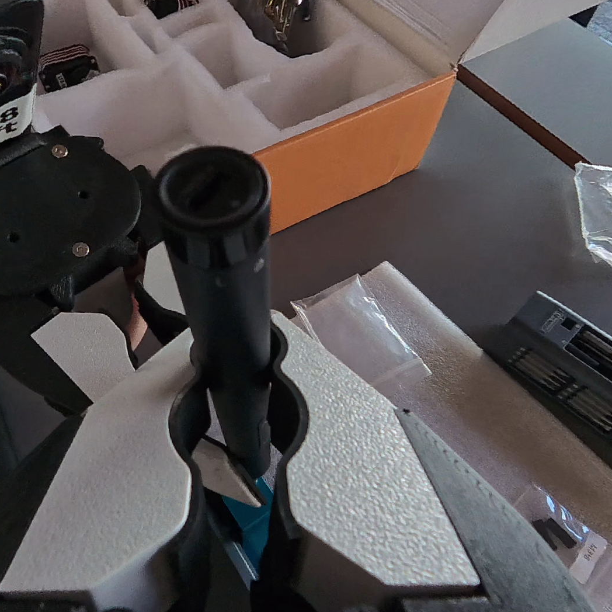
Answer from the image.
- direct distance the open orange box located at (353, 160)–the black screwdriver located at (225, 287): 31.9 centimeters
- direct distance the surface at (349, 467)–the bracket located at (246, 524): 15.6 centimeters
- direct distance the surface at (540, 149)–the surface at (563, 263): 13.0 centimeters
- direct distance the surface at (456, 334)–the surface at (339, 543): 29.7 centimeters
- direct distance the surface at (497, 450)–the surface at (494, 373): 5.4 centimeters
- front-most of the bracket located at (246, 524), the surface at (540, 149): the bracket located at (246, 524)
